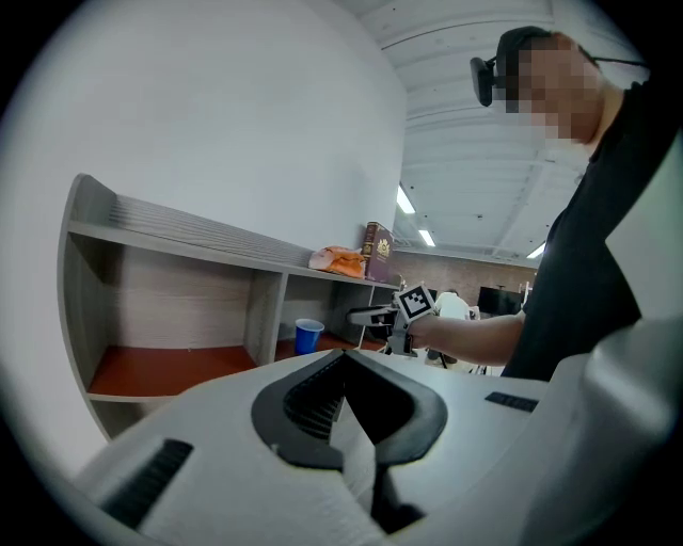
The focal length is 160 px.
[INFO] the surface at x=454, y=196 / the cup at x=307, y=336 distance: 3.107 metres.
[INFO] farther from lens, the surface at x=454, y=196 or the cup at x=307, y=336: The surface at x=454, y=196.
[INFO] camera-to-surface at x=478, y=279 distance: 3.805 metres.
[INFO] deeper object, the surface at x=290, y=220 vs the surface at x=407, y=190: The surface at x=407, y=190.
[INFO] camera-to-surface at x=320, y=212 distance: 0.459 metres.
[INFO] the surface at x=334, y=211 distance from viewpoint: 0.501 metres.
